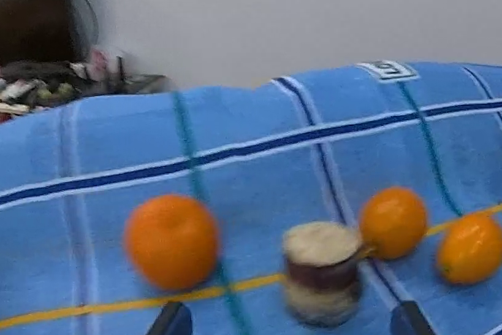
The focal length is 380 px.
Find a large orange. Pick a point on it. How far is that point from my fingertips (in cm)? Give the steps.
Where the fingertips would meet: at (289, 310), depth: about 13.1 cm
Large orange: at (169, 234), depth: about 17.2 cm
Ahead = object depth - fingertip depth = 17.2 - 13.1 = 4.1 cm
Right of the fingertips: about -5.7 cm
Down from the fingertips: about -2.5 cm
Distance = sqrt(ahead^2 + right^2 + down^2) = sqrt(4.1^2 + (-5.7)^2 + (-2.5)^2) = 7.5 cm
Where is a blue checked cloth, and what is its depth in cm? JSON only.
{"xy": [22, 209], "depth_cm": 18.9}
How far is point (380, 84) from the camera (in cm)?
24.7
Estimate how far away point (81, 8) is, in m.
1.27
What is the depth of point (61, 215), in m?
0.19
